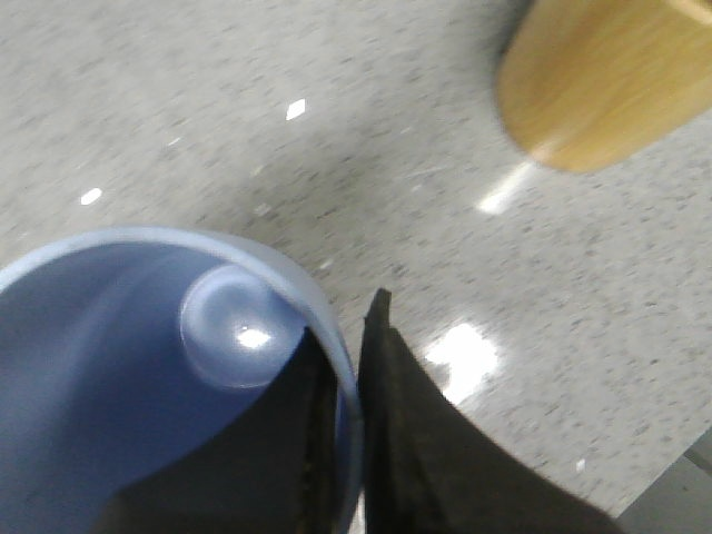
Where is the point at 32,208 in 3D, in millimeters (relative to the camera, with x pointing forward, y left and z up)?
(268, 158, 16)

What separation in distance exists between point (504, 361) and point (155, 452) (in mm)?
164

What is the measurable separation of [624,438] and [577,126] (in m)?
0.144

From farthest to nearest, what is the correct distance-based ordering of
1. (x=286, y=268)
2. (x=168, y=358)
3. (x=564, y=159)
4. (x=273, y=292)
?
(x=564, y=159) > (x=273, y=292) > (x=168, y=358) > (x=286, y=268)

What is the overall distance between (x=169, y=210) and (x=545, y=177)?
0.604 feet

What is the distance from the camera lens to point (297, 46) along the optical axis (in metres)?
0.278

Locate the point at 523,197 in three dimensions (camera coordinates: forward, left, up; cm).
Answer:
(26.5, -8.1, 2.2)

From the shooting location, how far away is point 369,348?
11.5cm

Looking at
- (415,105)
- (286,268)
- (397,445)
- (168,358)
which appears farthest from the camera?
(415,105)

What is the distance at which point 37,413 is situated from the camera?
123 mm

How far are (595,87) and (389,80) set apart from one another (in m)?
0.113

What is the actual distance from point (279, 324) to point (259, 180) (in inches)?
3.82

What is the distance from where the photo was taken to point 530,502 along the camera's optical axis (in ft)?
0.200

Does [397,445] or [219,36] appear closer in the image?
[397,445]

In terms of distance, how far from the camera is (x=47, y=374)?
0.125m

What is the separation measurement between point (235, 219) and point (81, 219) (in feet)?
0.244

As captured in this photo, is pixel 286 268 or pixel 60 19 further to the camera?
pixel 60 19

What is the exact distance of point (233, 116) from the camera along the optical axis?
0.274 metres

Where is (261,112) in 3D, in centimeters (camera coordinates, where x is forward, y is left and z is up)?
(27.4, 4.8, 6.5)

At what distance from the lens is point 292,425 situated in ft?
0.251

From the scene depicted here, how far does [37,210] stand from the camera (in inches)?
10.54

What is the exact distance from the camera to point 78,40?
11.03 inches
